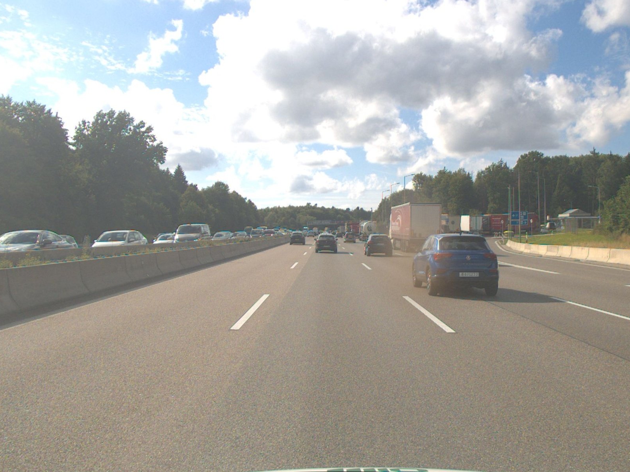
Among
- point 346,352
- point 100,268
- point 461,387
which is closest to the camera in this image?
point 461,387

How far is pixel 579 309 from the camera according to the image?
13.1 meters

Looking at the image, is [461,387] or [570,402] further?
[461,387]

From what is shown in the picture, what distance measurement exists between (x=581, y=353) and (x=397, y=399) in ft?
11.5

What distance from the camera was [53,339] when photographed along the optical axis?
9.48 meters

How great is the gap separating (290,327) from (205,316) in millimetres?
2145

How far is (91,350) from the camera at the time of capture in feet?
27.6

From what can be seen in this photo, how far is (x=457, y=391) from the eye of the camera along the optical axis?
6.19 meters

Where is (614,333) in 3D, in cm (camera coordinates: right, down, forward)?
(474, 147, 984)

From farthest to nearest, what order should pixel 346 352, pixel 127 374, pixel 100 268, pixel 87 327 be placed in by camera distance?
pixel 100 268, pixel 87 327, pixel 346 352, pixel 127 374

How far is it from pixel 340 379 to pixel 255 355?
1.75m

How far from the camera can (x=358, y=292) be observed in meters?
17.0

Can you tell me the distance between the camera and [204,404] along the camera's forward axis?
5880mm

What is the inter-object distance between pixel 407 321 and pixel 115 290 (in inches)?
350

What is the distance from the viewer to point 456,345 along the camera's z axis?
8.82 m

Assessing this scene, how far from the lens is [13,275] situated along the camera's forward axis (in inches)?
484

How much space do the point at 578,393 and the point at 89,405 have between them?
4599mm

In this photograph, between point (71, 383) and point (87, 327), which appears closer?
point (71, 383)

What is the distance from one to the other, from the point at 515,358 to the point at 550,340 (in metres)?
1.64

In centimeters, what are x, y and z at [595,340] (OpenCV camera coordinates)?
(412, 147, 918)

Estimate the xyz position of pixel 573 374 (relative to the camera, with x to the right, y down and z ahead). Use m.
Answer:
(2.88, 1.47, 6.97)

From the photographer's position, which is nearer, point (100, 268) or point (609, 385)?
point (609, 385)

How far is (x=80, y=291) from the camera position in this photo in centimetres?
1515
